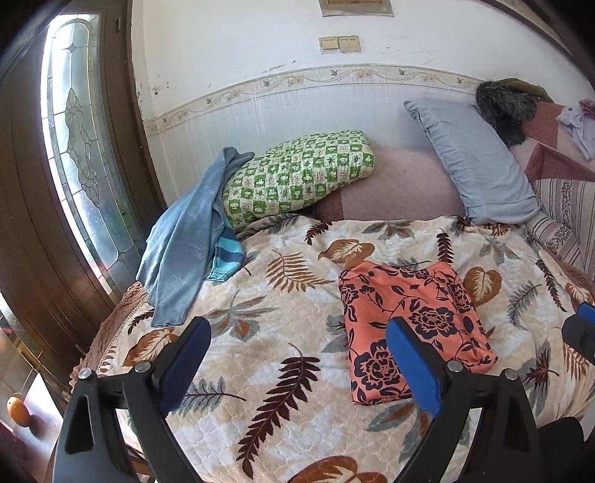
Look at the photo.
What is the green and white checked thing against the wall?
A pillow

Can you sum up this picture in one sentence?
Robot grippers reach over a couch or bed draped with a patterned cover, with pillows and clothes lying on it.

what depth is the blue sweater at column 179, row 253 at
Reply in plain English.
Its depth is about 59.2 centimetres.

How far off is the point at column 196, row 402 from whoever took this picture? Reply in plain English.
About 28.6 centimetres.

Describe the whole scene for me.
A room corner holds a couch or bed spread with a cream cover printed with leaves, and a folded piece of cloth lies on top. Pillows and loose clothes are piled along the back, against a white wall with a decorative border. On the left is dark woodwork with a leaded glass pane, and dark gripper jaws show at the bottom and right.

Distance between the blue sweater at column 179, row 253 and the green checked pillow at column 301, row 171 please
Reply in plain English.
43.8 centimetres or so.

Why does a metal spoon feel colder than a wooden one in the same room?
Metal conducts heat away from your hand faster than wood does.

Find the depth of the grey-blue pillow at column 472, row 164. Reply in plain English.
It's 53.5 centimetres away.

